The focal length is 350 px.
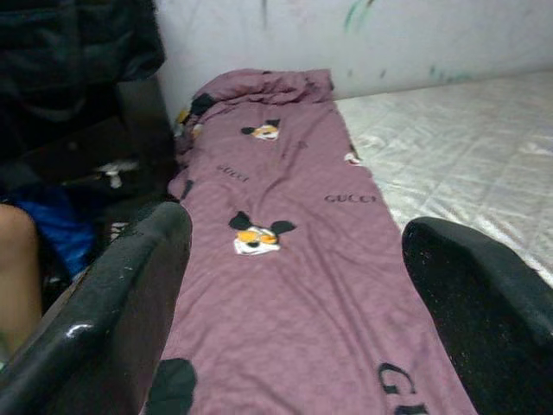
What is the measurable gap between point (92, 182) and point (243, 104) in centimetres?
53.4

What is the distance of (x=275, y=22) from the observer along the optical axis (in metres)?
1.165

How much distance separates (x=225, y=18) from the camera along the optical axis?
1144mm

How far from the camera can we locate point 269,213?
73.3 cm

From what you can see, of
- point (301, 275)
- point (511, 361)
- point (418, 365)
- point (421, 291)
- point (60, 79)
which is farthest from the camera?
point (60, 79)

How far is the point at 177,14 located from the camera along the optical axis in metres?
1.123

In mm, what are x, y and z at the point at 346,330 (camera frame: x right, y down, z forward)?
(97, 173, 485)

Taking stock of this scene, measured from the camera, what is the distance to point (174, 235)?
0.280 feet

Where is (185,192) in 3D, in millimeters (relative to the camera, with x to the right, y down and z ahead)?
(-226, -33, 866)

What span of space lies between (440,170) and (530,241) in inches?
10.57

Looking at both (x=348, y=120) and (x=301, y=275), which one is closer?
(x=301, y=275)

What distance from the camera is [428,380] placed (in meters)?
0.409

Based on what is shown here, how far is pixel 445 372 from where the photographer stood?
41.1 cm

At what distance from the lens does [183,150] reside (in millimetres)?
1276

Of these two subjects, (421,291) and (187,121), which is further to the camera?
(187,121)

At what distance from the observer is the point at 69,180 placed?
990 millimetres

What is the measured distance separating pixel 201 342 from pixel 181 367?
41mm

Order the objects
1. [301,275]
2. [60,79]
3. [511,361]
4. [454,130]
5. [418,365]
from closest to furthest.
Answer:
[511,361]
[418,365]
[301,275]
[60,79]
[454,130]

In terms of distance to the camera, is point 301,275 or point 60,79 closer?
point 301,275

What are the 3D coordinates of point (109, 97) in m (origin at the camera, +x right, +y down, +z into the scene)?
(-0.421, -0.271, 0.879)

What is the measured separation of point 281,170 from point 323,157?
11.6cm

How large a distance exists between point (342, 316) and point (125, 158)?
76.4cm
